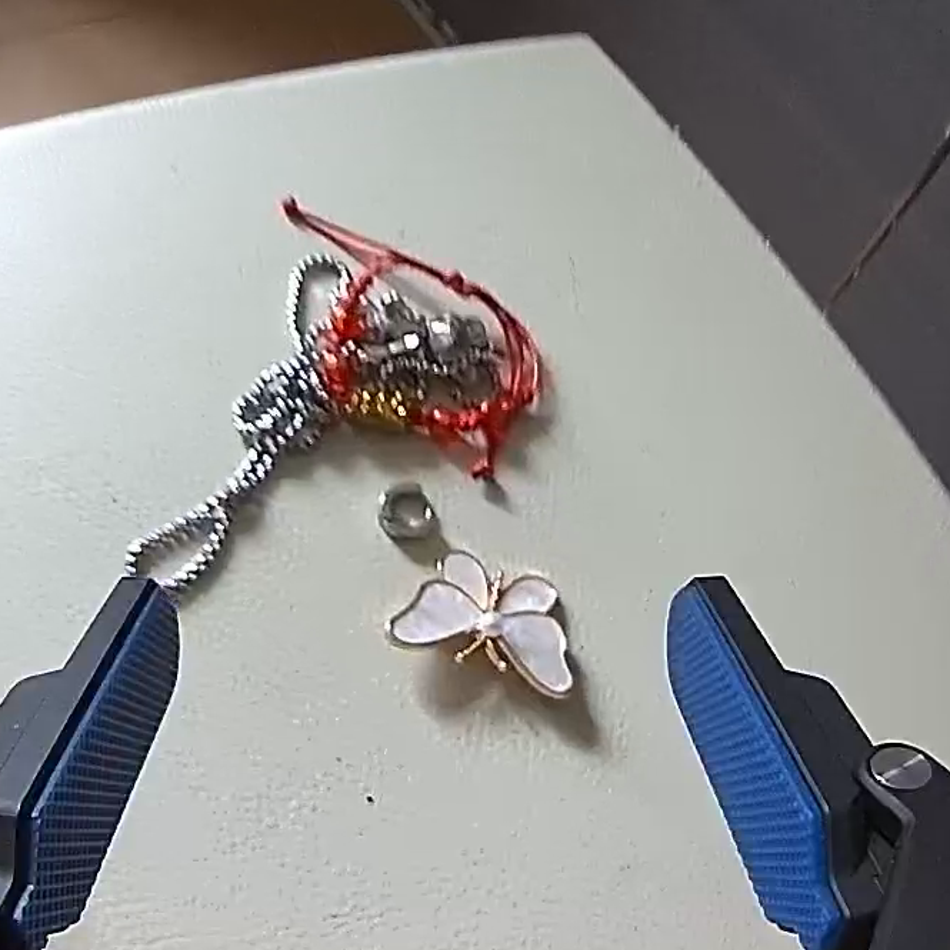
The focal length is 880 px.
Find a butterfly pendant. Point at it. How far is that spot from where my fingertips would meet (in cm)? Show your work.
Where the fingertips would meet: at (416, 588), depth ≈ 13.1 cm
Butterfly pendant: at (509, 619), depth ≈ 17.8 cm
Forward = object depth - fingertip depth = 17.8 - 13.1 = 4.7 cm
Right of the fingertips ≈ 1.9 cm
Down from the fingertips ≈ 1.9 cm
Distance = √(forward² + right² + down²) = √(4.7² + 1.9² + 1.9²) = 5.4 cm
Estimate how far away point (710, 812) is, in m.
0.163
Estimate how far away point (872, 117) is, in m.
0.555
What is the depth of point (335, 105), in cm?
26.9
